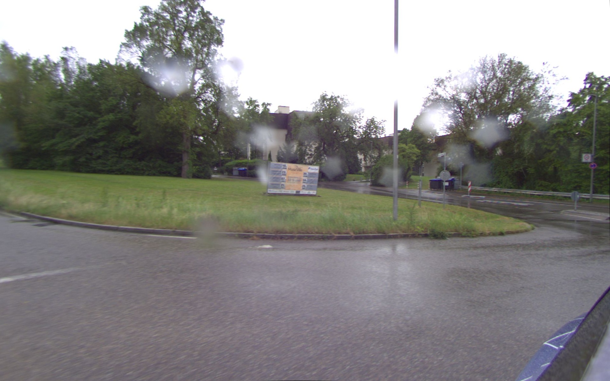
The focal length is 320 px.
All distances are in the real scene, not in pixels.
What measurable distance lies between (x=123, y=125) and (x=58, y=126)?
24.5 ft

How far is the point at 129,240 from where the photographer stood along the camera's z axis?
22.6ft

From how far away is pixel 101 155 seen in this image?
1632 inches

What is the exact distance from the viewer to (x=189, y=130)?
38088 mm

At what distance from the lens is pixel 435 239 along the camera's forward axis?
28.3ft

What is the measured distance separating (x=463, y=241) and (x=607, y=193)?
25.0m

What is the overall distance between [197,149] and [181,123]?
5.61 metres

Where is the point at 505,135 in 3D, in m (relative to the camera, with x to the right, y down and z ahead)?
(20.53, -4.96, 31.59)

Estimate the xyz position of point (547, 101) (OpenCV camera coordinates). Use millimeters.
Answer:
(24067, -8047, 30730)

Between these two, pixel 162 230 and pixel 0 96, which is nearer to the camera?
pixel 162 230

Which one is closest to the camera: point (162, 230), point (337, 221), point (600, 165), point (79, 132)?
point (162, 230)

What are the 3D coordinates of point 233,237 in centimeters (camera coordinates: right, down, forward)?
(-165, 117, 765)

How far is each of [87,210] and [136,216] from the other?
1707 millimetres

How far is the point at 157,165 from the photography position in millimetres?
39612

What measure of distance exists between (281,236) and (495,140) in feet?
107

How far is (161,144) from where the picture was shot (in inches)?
1605

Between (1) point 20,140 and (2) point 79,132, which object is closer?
(2) point 79,132

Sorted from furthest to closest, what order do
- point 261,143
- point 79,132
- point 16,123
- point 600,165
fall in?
point 261,143 → point 16,123 → point 79,132 → point 600,165

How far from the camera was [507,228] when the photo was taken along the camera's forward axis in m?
10.3

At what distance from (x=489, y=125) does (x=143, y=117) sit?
3910 centimetres

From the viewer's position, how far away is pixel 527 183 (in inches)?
1255

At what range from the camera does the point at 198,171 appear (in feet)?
139

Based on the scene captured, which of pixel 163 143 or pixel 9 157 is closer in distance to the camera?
pixel 163 143
